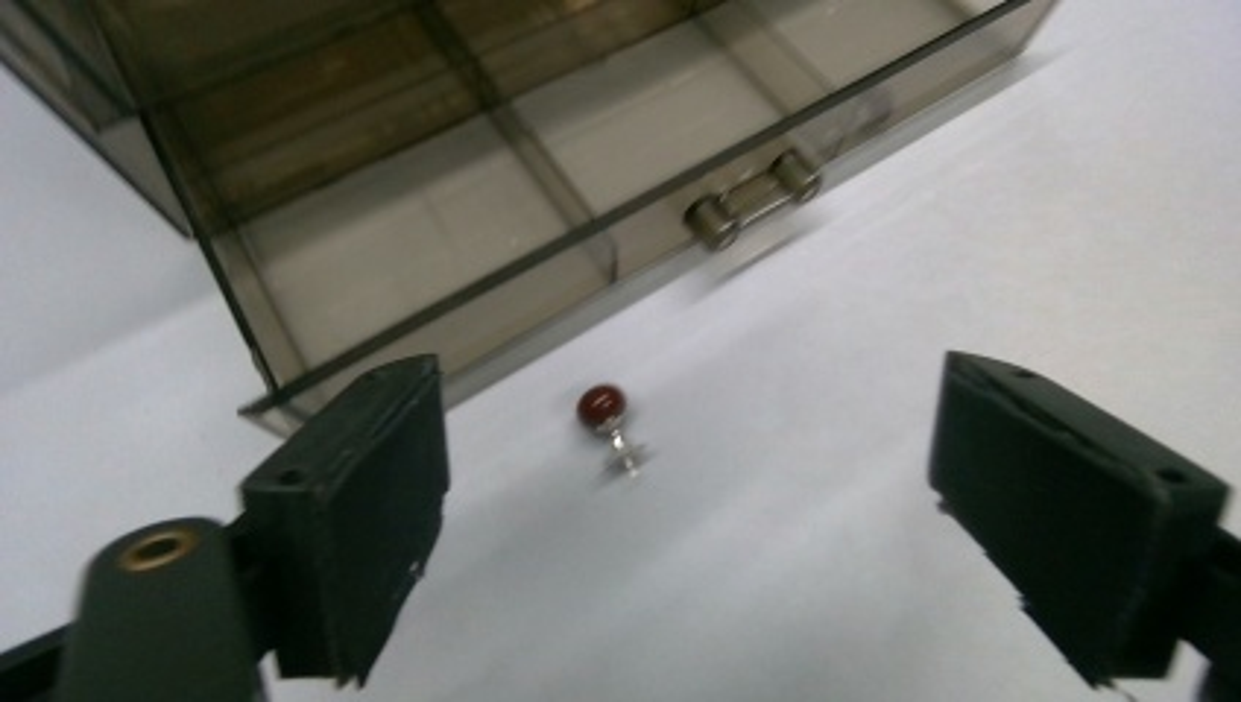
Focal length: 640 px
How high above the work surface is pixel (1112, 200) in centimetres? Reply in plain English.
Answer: Pixel (1112, 200) is 0.0 cm above the work surface.
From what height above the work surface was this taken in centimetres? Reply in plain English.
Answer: The camera is 13.7 cm above the work surface.
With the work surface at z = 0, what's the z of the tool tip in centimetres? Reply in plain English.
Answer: To bring its tips level with the work surface, the hand must descend 3.1 cm.
